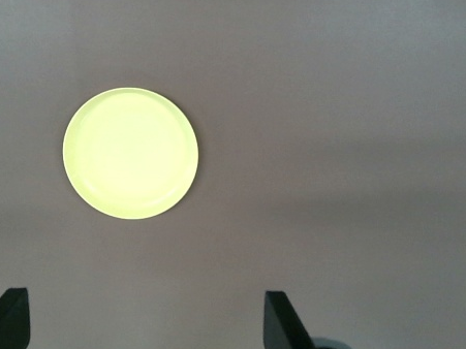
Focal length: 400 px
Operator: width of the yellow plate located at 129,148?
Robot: 18.6 centimetres
